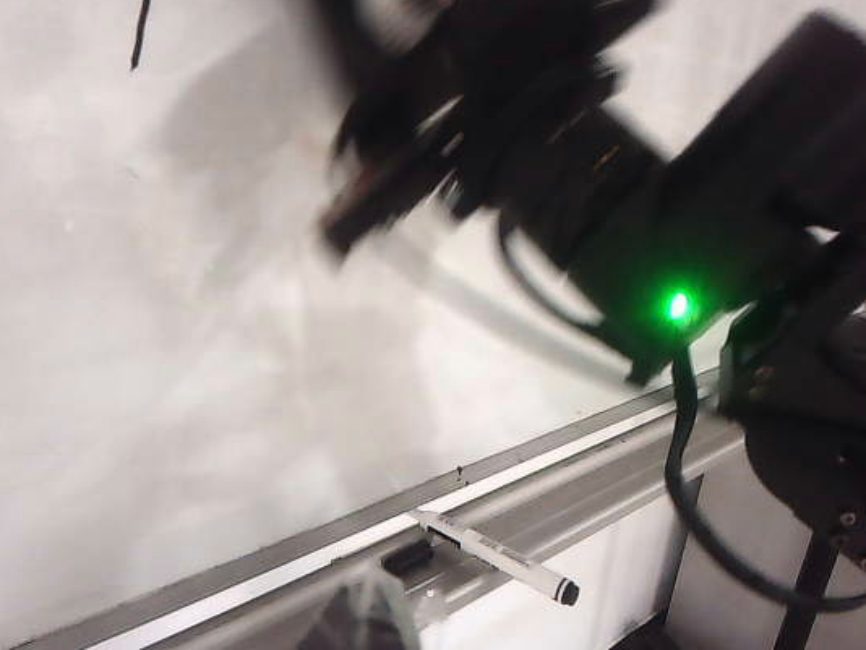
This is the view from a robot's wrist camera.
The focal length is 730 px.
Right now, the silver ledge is thirty-eight centimetres from the gripper tips.
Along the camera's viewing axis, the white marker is forty-eight centimetres out.
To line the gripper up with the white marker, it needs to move five centimetres to the right.
